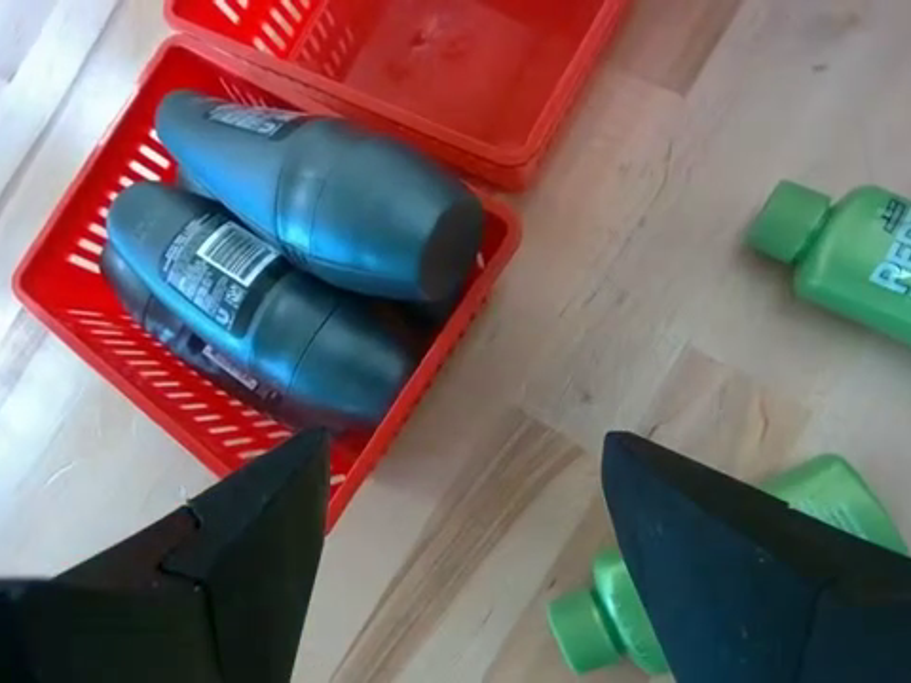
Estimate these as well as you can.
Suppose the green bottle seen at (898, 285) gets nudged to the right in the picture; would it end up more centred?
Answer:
no
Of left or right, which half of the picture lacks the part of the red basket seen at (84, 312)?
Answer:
right
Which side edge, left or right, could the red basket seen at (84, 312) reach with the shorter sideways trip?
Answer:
left
